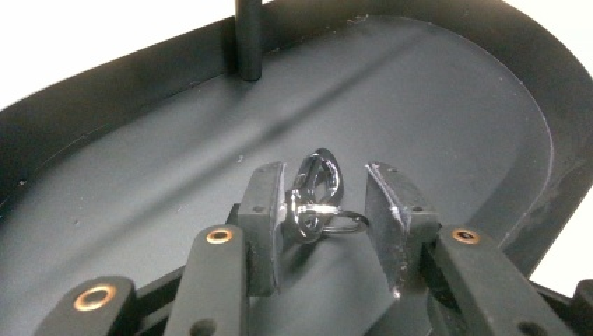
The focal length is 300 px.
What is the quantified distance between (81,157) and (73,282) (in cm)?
5.1

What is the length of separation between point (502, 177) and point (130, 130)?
182mm

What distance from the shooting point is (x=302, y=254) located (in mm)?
119

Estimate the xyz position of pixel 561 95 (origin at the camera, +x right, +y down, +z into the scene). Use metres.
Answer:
(0.151, -0.041, 0.171)

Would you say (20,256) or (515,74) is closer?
(20,256)

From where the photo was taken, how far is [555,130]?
171 millimetres

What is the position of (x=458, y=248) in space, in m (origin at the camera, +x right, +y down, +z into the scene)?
(0.035, 0.017, 0.065)

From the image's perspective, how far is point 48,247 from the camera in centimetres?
10.9

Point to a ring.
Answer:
(316, 200)

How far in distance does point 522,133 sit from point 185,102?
0.604 ft

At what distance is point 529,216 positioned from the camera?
142mm

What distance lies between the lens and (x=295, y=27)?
0.581ft

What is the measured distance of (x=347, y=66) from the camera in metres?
0.177

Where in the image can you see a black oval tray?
(432, 105)

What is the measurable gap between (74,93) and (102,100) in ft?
0.037

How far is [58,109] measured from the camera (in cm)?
11.7

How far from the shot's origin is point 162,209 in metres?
0.121

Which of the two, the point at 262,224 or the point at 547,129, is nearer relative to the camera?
the point at 262,224

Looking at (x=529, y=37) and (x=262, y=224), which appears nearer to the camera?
(x=262, y=224)
